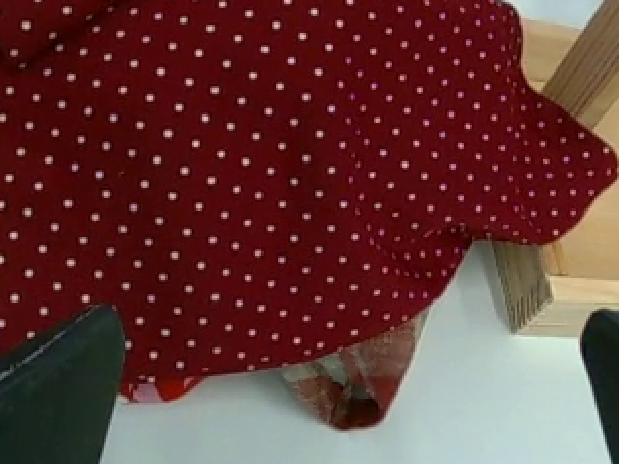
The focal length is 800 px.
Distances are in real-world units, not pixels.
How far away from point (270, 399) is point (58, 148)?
0.564 feet

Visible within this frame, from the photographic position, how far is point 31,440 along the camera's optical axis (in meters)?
0.110

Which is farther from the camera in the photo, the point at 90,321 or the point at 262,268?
the point at 262,268

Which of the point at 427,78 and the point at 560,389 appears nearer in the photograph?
the point at 427,78

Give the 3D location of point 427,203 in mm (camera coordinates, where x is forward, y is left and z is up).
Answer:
(396, -60, 14)

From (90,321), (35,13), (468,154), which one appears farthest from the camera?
(468,154)

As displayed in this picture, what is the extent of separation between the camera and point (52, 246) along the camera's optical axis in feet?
1.141

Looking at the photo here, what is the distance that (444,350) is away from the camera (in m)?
0.468

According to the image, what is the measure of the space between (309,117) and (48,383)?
24.7cm

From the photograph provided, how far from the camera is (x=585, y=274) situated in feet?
1.724

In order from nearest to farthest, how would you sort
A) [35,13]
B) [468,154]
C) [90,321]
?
1. [90,321]
2. [35,13]
3. [468,154]

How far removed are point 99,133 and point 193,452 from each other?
166 millimetres

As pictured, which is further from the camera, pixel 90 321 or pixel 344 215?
pixel 344 215

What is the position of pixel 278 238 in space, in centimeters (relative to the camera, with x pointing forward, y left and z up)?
(36.5, 1.3, -0.3)

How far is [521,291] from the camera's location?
482mm

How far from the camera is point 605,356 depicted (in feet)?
0.440

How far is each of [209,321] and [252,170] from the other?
2.81 inches

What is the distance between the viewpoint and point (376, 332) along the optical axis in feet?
1.289

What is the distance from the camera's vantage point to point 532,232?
441 mm

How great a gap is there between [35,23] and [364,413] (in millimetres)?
245

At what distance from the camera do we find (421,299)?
40.9cm

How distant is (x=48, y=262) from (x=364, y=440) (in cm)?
18.9

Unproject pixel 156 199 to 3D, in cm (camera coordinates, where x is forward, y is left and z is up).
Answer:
(34.4, 6.4, 1.4)
